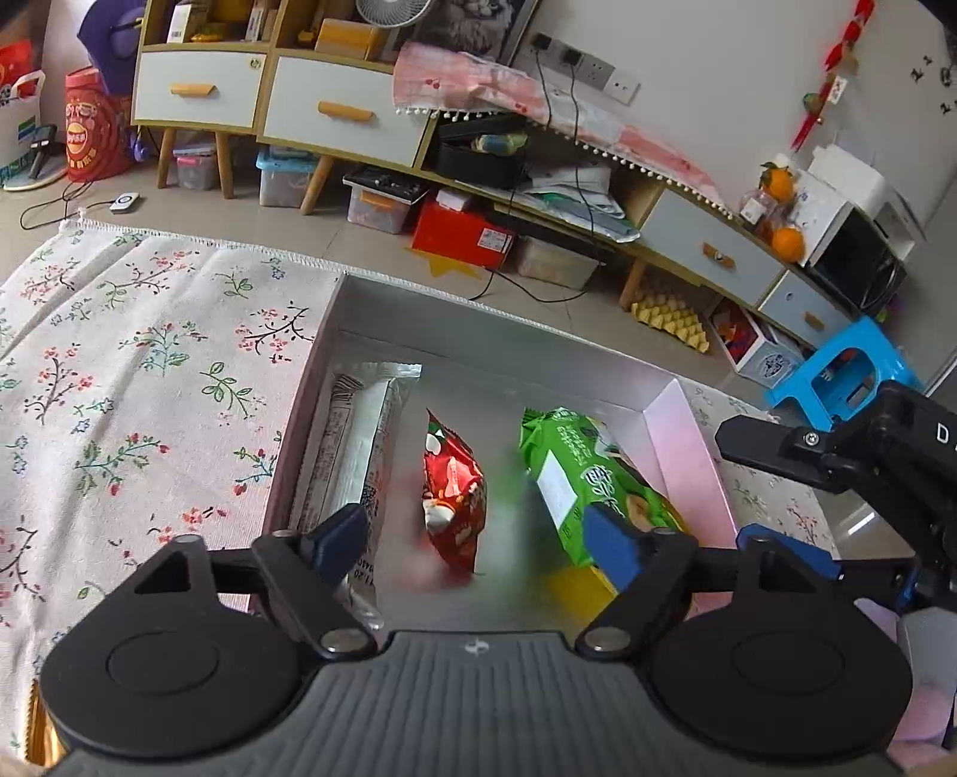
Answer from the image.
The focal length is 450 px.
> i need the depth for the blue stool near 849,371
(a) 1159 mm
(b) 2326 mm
a
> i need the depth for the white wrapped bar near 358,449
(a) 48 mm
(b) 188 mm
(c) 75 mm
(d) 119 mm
b
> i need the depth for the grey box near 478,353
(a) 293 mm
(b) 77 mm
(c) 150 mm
a
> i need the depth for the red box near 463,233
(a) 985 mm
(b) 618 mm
a
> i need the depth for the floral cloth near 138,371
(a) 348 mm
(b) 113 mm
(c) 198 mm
c
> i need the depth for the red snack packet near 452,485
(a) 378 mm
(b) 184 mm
b
